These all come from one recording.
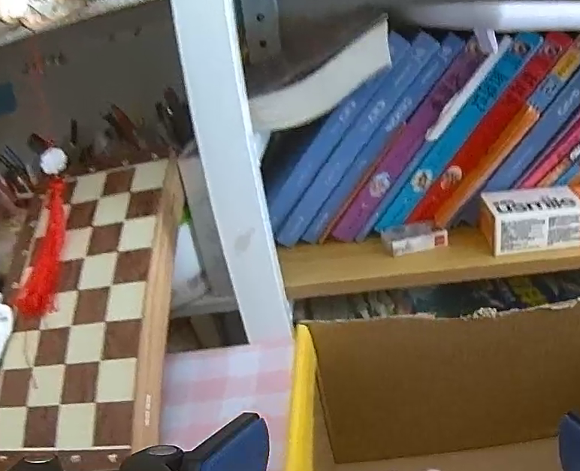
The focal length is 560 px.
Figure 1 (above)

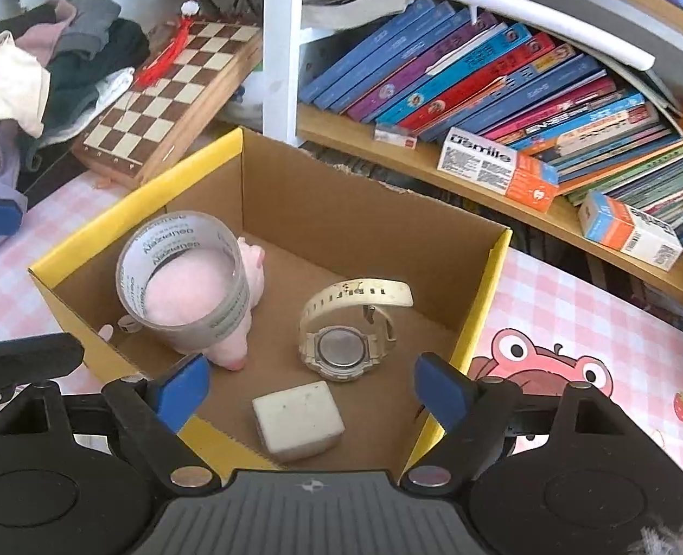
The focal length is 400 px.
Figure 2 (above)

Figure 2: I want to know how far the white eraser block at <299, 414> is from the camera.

Approx. 9.8 inches

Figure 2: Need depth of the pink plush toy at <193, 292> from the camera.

Approx. 10.1 inches

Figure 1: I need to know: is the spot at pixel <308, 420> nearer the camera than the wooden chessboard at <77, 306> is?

Yes

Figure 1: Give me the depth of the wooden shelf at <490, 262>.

Approx. 18.3 inches

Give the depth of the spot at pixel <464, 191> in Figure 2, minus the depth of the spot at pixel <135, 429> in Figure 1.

4.4 inches

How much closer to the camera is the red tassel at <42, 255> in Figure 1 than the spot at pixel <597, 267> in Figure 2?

4.6 inches

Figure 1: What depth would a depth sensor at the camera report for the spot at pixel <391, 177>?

Approx. 19.9 inches

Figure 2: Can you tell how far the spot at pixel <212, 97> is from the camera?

Approx. 17.5 inches

